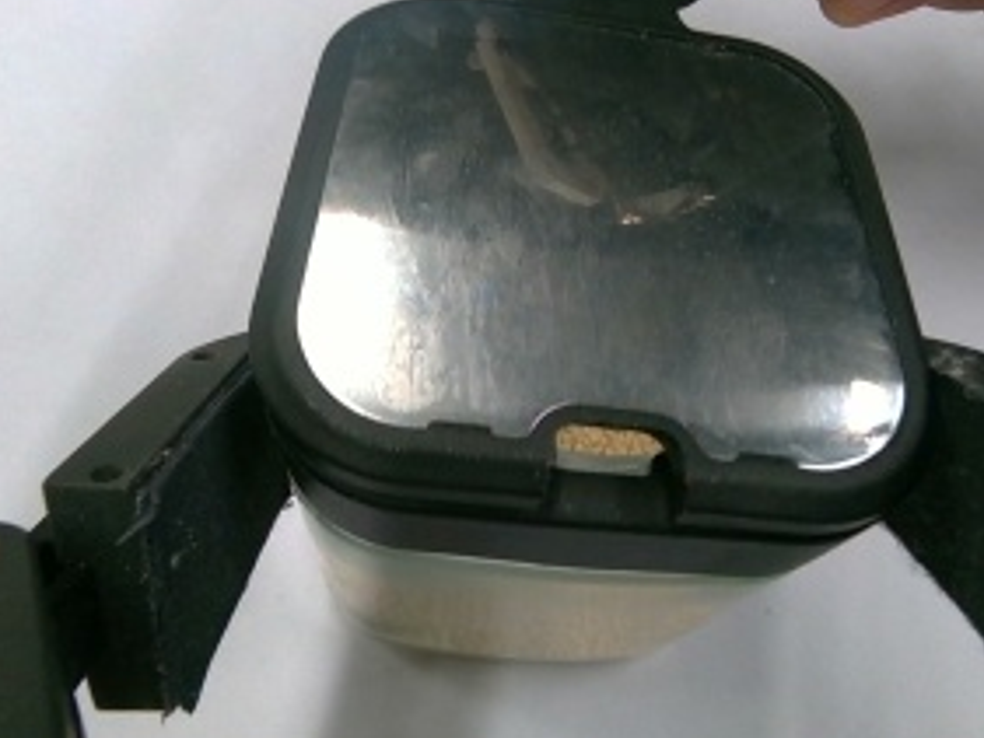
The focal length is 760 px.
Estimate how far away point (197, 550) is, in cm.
7.6
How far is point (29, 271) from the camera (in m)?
0.177
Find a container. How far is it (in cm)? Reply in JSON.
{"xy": [586, 327], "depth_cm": 7.6}
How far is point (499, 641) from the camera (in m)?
0.130
